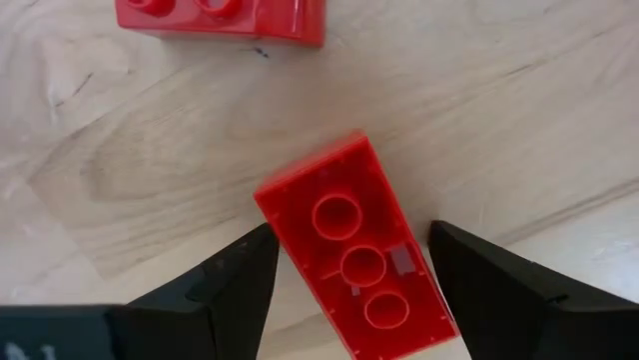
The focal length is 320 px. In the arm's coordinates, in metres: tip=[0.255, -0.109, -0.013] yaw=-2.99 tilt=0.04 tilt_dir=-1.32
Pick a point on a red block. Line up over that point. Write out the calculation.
Red block: at (326, 201)
Spot straight below the gripper: (352, 239)
Offset right in the picture ≈ -0.008 m
Offset up in the picture ≈ 0.018 m
Picture right, in the arm's axes = (cos(yaw), sin(yaw)) = (cos(-2.99), sin(-2.99)) = (-0.989, -0.151)
Picture up, in the arm's axes = (-sin(yaw), cos(yaw)) = (0.151, -0.989)
Move = offset right * picture right + offset up * picture up = -0.008 * (-0.989, -0.151) + 0.018 * (0.151, -0.989) = (0.011, -0.017) m
Goal = tip + move = (0.255, -0.109) + (0.011, -0.017) = (0.266, -0.126) m
Length of the move = sqrt(0.011^2 + (-0.017)^2) = 0.02025 m
Already lined up (within 0.02 m)? 0.02025 >= 0.02, so no
